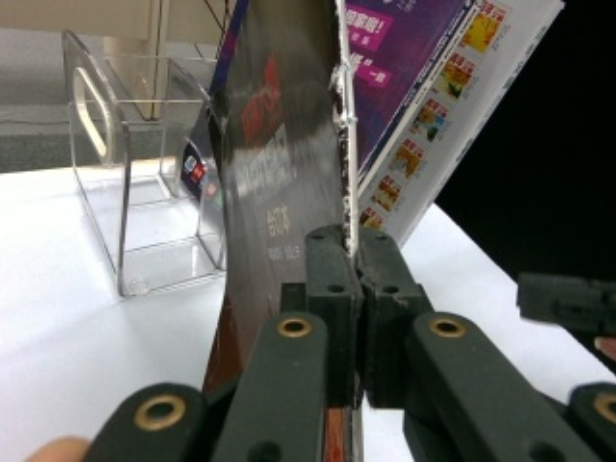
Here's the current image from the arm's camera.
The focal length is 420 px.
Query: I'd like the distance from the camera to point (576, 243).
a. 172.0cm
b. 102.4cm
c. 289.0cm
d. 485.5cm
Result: b.
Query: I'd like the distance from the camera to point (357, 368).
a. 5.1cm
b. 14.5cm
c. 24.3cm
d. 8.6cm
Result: d.
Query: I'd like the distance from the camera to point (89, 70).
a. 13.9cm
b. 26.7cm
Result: b.
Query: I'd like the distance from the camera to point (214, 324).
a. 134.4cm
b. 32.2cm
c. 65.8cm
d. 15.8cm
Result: b.
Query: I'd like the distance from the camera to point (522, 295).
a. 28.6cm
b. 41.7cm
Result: a.
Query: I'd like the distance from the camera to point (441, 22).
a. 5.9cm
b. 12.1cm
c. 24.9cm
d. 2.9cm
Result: c.
